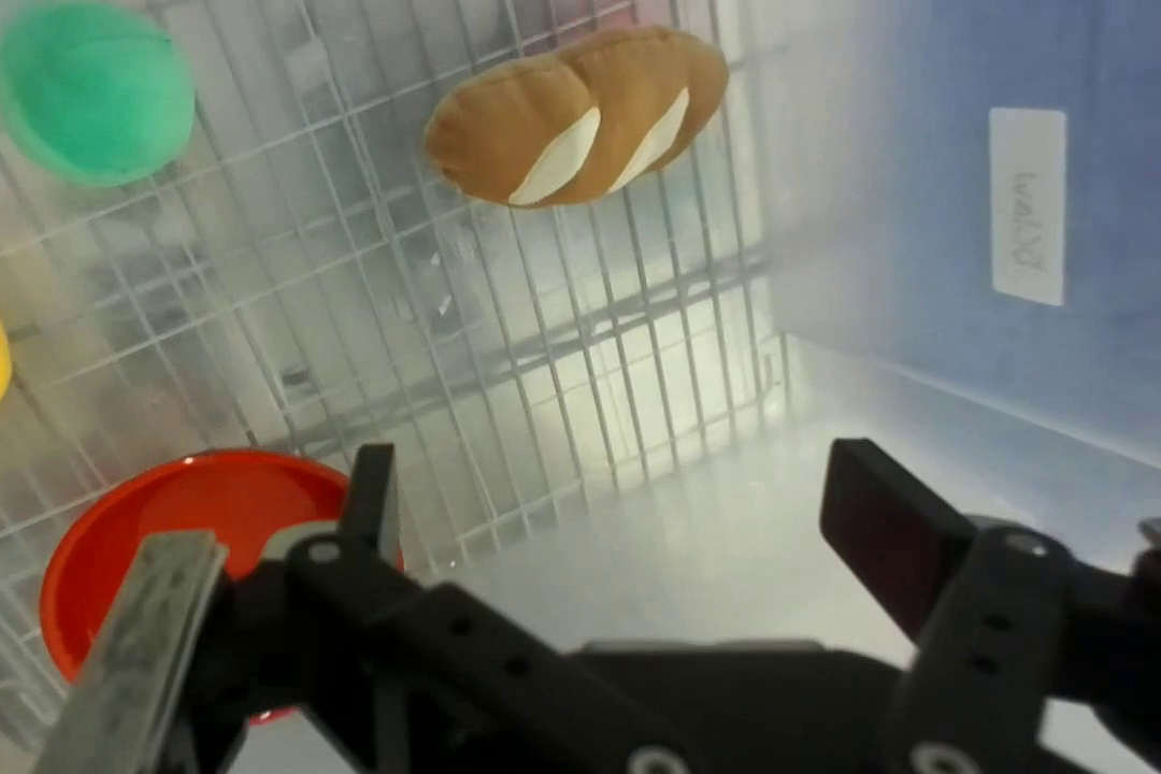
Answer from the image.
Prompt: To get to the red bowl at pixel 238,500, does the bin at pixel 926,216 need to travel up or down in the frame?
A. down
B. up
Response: A

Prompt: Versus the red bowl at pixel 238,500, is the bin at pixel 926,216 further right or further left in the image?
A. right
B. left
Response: A

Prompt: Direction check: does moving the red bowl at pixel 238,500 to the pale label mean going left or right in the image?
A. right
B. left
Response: A

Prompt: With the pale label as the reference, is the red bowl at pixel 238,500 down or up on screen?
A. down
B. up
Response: A

